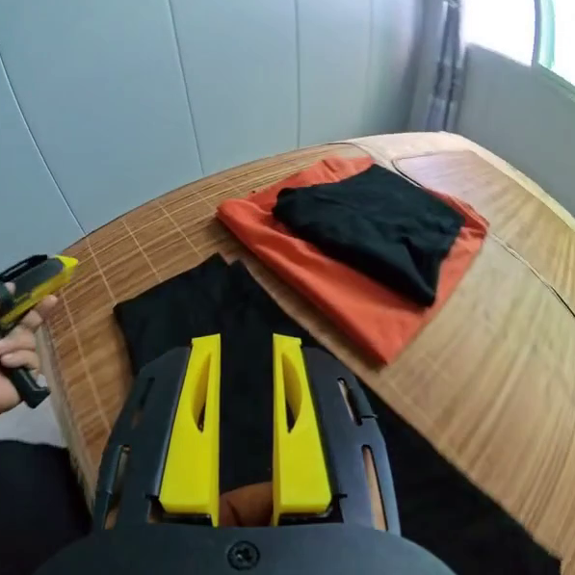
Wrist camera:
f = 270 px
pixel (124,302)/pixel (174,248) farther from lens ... pixel (174,248)
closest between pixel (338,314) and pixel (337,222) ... pixel (338,314)
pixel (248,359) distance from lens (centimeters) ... 28.2
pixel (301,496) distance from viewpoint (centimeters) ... 5.2
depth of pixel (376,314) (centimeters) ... 31.6
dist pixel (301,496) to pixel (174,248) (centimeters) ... 41.7
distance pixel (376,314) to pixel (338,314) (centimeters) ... 4.6
